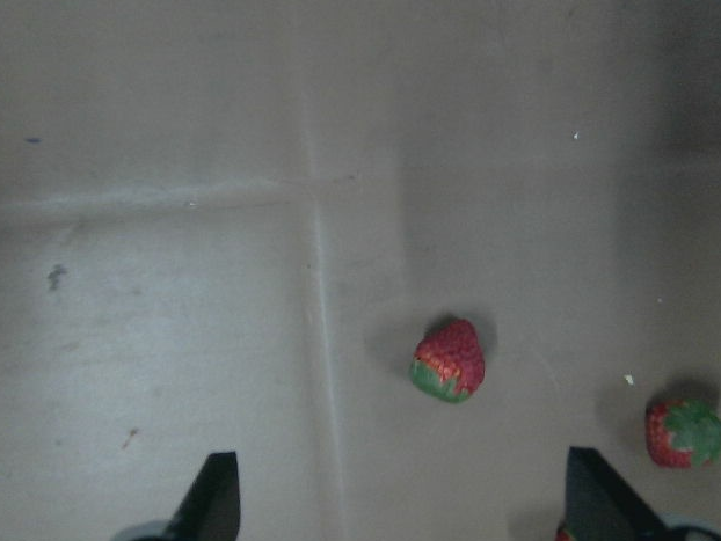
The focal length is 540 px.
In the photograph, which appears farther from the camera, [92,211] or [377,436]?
[377,436]

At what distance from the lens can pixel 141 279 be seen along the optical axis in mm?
250

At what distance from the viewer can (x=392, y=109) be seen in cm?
24.0

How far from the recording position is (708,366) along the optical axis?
26.7cm

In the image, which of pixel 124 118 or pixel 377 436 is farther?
pixel 377 436

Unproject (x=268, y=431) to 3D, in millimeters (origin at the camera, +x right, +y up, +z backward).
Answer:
(-45, -79, -265)

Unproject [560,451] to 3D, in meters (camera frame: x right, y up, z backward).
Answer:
(0.101, -0.091, -0.272)

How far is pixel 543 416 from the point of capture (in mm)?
268

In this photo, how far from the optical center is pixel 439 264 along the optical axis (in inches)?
9.96

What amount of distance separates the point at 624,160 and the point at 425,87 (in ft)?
0.319

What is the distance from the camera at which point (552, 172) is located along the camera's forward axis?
24.7 cm

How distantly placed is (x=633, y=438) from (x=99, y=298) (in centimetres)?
27.0

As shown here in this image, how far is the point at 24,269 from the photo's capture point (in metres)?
0.248

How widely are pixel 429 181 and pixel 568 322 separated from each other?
9.6cm

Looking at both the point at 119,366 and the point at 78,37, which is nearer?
the point at 78,37

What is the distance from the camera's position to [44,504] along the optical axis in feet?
0.881

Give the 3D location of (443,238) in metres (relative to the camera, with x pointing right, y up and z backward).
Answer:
(0.039, 0.015, -0.251)

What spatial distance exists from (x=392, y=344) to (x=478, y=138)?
0.341 feet

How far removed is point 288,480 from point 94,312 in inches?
4.89

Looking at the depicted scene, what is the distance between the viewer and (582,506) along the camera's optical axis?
13.5 centimetres

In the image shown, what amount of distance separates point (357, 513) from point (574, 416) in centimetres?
12.0
